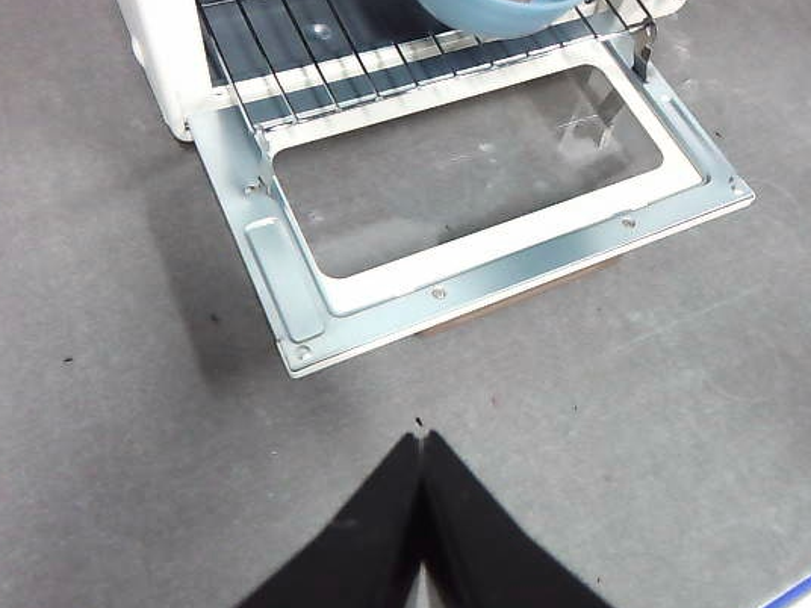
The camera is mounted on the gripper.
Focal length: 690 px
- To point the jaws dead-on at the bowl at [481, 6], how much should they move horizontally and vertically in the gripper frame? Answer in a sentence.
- In the end effector's frame, pointing the fingers straight at the bowl at [481, 6] calls for a shift of 28 millimetres right and 81 millimetres up.
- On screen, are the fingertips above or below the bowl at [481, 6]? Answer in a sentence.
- In the picture, the fingertips are below the bowl at [481, 6].
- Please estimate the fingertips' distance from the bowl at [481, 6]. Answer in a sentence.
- The distance separating the bowl at [481, 6] from the fingertips is 276 millimetres.
